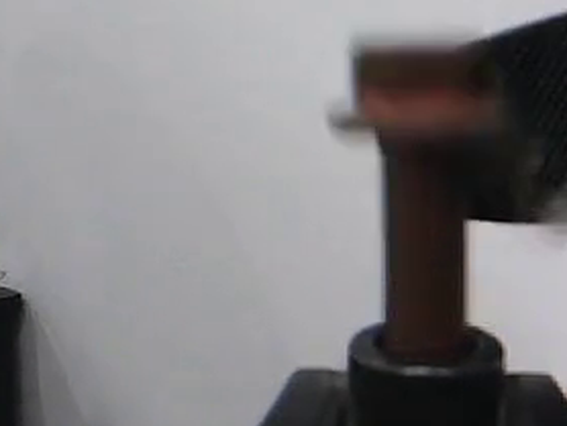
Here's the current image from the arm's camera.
Given pixel (160,412) and pixel (221,109), the farther one from the lens is pixel (160,412).
Pixel (113,398) is at a depth of 1.334 meters.
From the lens, pixel (160,424) is about 1.275 meters away.
Along the camera's viewing axis, pixel (408,290) is 0.112 meters out.
Out of pixel (517,304) and pixel (472,363), the one further from the camera is pixel (517,304).
The direct distance between pixel (113,398) and pixel (472,363) works out to 1.268 meters.
